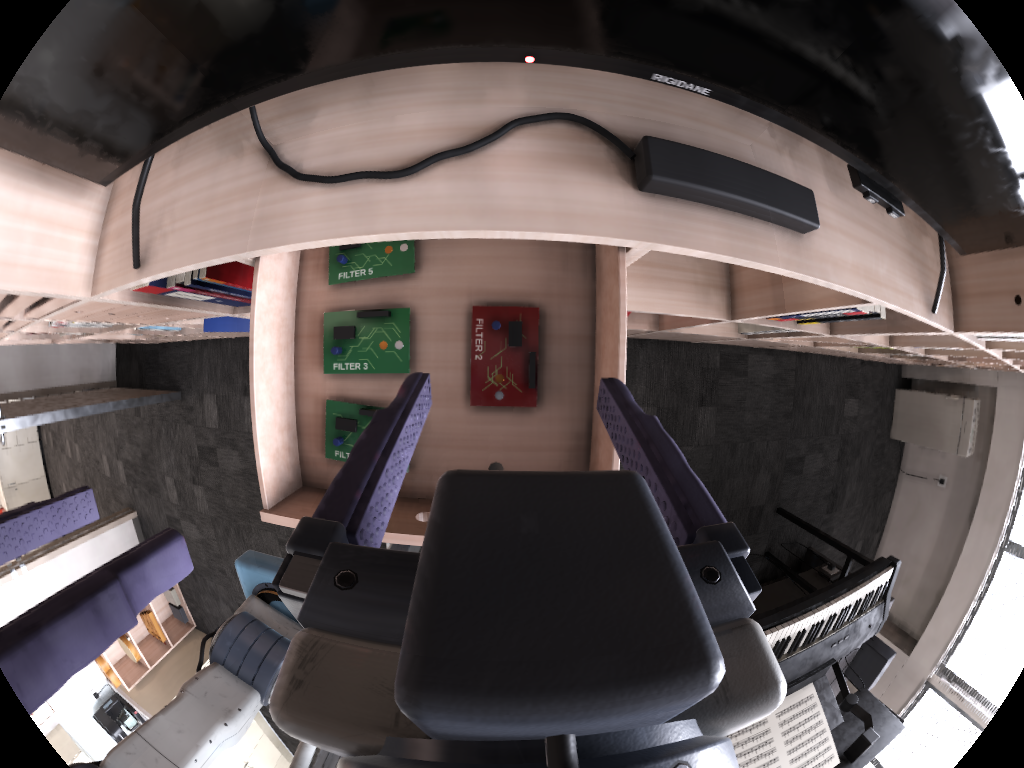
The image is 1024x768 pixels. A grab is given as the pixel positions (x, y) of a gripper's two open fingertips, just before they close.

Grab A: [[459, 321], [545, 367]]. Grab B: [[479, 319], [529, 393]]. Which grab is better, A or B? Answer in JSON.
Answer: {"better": "A", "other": "too_narrow"}

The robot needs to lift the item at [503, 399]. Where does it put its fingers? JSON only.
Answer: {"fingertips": [[459, 356], [549, 357]]}

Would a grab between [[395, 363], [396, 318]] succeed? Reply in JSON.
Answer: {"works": false, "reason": "too_narrow"}

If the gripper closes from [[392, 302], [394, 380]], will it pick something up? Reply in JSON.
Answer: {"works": true}

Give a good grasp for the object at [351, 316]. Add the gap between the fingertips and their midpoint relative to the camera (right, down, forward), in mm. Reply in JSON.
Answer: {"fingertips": [[366, 383], [367, 300]], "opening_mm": 80, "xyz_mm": [-138, -40, 314]}

